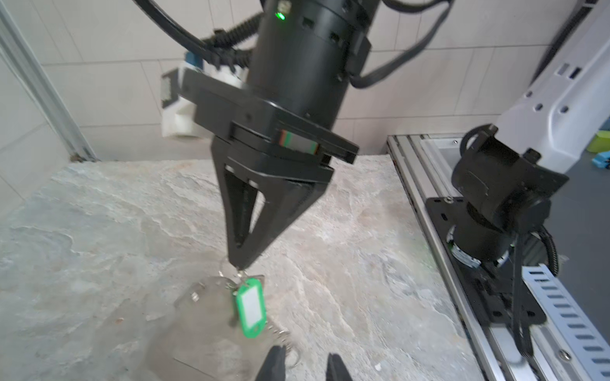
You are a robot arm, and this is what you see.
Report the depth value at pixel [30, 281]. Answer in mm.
353 mm
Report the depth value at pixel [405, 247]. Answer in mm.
373 mm
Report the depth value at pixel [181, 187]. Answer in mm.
498 mm
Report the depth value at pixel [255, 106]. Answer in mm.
108 mm
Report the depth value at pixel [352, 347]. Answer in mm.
274 mm
